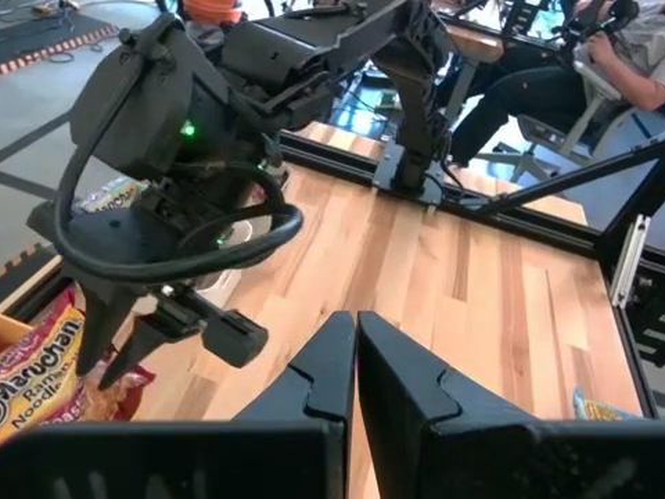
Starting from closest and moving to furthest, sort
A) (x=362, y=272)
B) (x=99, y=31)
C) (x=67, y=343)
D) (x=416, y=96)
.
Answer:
(x=67, y=343) → (x=416, y=96) → (x=362, y=272) → (x=99, y=31)

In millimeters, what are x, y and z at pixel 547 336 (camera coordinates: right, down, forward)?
(305, 123, 649)

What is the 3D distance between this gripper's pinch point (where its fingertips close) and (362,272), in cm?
55.9

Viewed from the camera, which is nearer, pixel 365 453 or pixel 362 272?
pixel 365 453

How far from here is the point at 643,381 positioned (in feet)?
2.033

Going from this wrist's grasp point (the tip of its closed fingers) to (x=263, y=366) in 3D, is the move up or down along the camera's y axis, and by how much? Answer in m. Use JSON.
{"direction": "down", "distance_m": 0.115}

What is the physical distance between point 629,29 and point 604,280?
5.729ft

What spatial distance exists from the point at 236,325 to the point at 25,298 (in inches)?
13.92

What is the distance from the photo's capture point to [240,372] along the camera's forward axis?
1.643ft

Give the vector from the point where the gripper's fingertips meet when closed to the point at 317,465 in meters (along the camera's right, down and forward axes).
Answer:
(-0.006, -0.003, -0.074)

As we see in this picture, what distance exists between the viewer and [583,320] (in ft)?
2.259

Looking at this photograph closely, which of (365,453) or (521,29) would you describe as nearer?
(365,453)

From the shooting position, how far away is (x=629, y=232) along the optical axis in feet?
2.499

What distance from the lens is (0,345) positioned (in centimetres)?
40.4

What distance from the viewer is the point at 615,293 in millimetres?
743

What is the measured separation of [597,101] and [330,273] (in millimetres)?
1990

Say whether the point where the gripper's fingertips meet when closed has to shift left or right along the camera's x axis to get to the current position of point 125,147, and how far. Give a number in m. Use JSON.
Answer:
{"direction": "left", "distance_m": 0.116}

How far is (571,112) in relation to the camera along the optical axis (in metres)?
2.151

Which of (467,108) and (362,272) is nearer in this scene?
(362,272)

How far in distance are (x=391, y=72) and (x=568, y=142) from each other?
194.0 cm

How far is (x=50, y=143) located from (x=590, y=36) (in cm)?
250.7

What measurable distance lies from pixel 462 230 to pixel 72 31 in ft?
11.122

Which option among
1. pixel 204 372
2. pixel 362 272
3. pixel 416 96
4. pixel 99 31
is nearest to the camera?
pixel 204 372

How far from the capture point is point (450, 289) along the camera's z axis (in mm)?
682

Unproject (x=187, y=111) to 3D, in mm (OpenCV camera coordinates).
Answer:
(-76, -72, 231)

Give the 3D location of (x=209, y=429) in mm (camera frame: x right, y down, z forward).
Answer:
(-10, 14, 35)

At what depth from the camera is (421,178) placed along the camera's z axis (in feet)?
2.664
